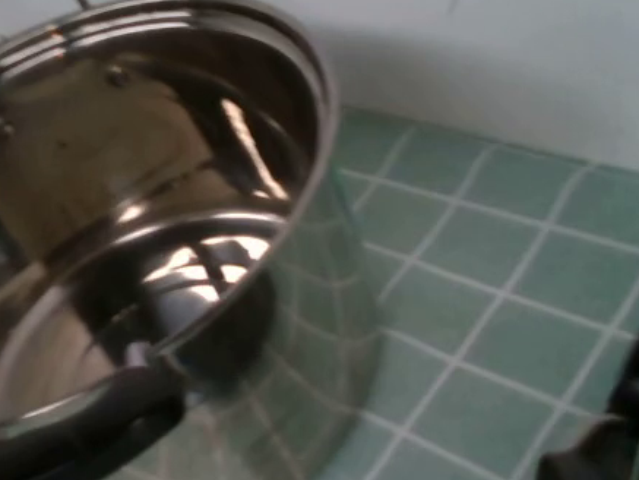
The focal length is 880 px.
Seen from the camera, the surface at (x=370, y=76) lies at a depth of 47.5 centimetres.
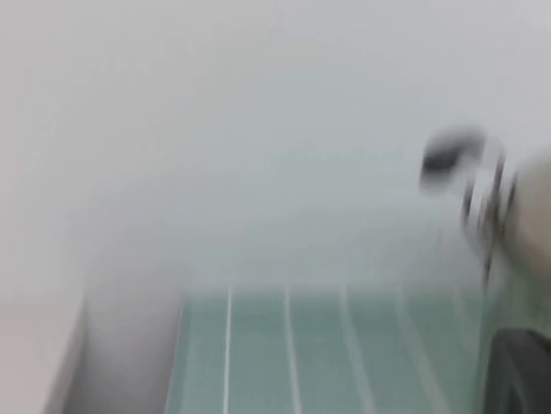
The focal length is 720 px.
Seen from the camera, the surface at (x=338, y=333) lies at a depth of 54.7 centimetres.
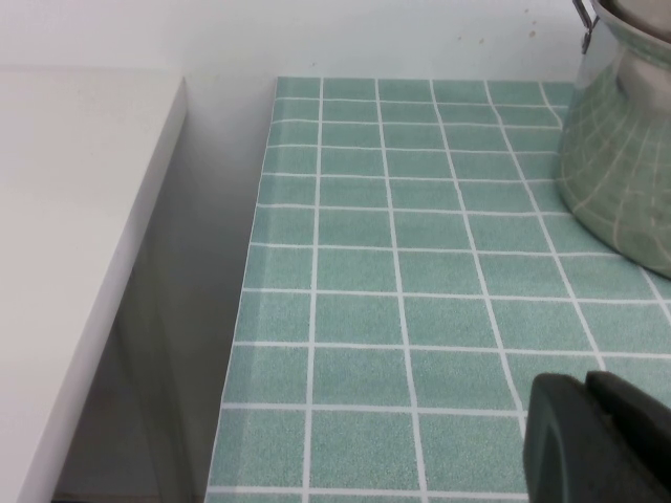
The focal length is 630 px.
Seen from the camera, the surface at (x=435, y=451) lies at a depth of 28.2 centimetres.
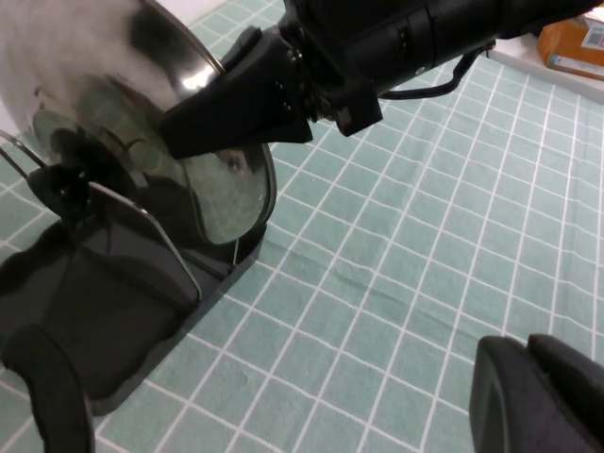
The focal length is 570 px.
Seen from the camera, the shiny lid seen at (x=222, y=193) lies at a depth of 33.8 centimetres.
